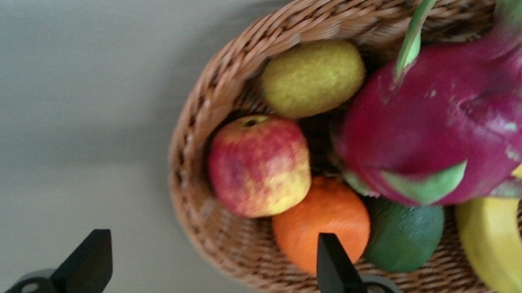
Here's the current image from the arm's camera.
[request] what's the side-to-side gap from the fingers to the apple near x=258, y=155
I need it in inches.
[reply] right 0.9 in
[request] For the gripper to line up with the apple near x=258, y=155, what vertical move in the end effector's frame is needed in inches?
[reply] up 1.4 in
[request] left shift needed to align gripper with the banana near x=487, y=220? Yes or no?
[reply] no
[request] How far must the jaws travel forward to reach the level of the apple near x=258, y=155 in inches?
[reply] 2.2 in
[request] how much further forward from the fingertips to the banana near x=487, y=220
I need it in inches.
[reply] 2.8 in
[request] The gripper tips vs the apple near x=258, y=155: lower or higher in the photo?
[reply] lower
